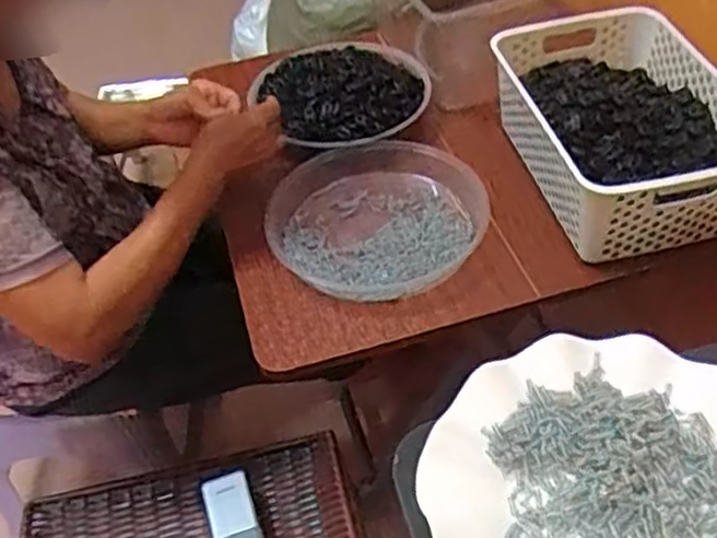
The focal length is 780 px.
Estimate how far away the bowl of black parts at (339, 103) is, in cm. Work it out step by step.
Endpoints: (247, 100), (428, 75)
Physical span ≈ 23.1 cm
Span in pixels = √((428 - 247)² + (100 - 75)²) = 183 px
Depth = focal length · physical span / span in pixels = 780 · 23.1 / 183 = 98.5 cm
